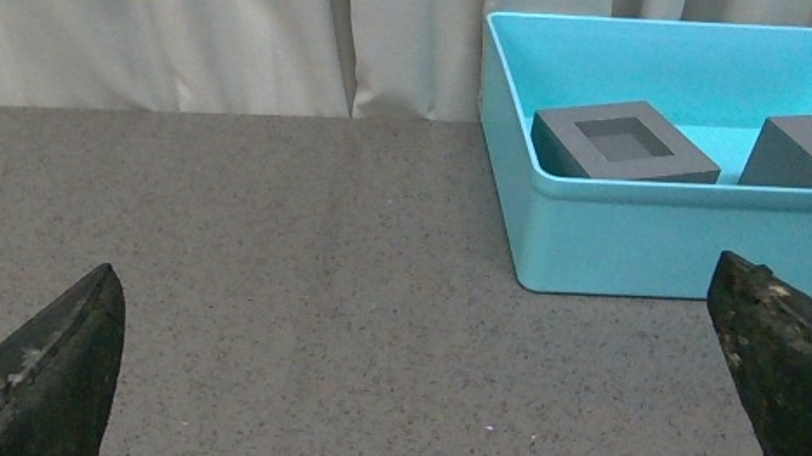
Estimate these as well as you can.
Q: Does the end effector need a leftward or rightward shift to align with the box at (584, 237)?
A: right
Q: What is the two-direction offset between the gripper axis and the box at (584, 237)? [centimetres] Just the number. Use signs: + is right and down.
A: [14.0, 19.3]
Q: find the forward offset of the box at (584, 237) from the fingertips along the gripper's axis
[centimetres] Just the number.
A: 26.6
